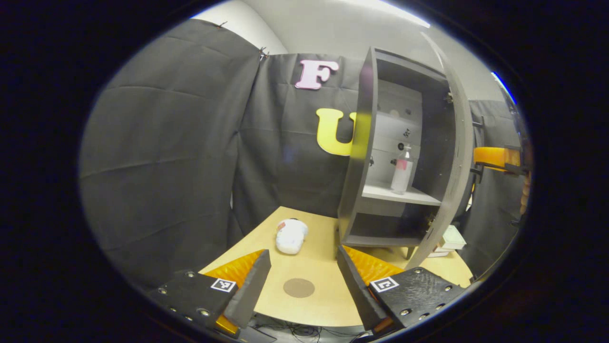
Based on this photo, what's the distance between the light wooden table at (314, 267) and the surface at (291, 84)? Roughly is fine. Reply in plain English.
Measured in 3D, the distance from the light wooden table at (314, 267) to the surface at (291, 84) is 124 centimetres.
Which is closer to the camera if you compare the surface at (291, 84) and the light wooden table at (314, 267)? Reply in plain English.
Between the surface at (291, 84) and the light wooden table at (314, 267), the one closer to the camera is the light wooden table at (314, 267).
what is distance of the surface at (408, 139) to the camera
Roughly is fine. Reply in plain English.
The z-distance from the camera to the surface at (408, 139) is 65 centimetres.
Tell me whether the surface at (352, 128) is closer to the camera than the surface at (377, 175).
no
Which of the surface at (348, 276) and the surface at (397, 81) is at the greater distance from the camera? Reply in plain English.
Between the surface at (348, 276) and the surface at (397, 81), the more distant from the lens is the surface at (397, 81).
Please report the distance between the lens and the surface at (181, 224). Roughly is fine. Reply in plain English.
The surface at (181, 224) has a depth from the camera of 63 centimetres.
